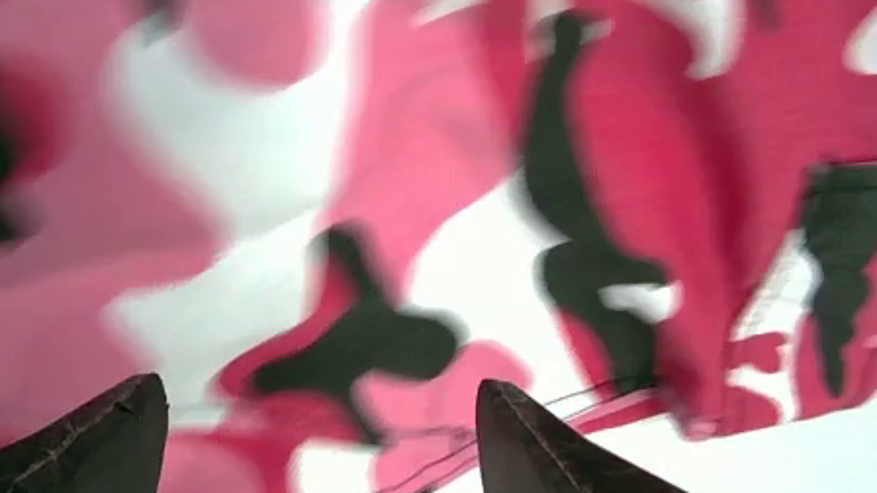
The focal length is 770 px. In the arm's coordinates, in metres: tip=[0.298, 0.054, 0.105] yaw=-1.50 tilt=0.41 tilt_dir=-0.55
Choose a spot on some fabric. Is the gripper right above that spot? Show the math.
Fabric: at (331, 132)
Going straight down, the gripper lands at: (270, 258)
Offset right in the image ≈ 0.017 m
Offset up in the image ≈ 0.032 m
Image right, in the arm's axes = (cos(yaw), sin(yaw)) = (cos(-1.50), sin(-1.50)) = (0.071, -0.997)
Image up, in the arm's axes = (-sin(yaw), cos(yaw)) = (0.997, 0.071)
Move = offset right × image right + offset up × image up = 0.017 × (0.071, -0.997) + 0.032 × (0.997, 0.071) = (0.033, -0.015) m
Goal = tip + move = (0.298, 0.054) + (0.033, -0.015) = (0.331, 0.039) m
Distance to move = √(0.033² + (-0.015)²) = 0.036 m
Lined up (within 0.02 m)? 0.036 ≥ 0.02, so no
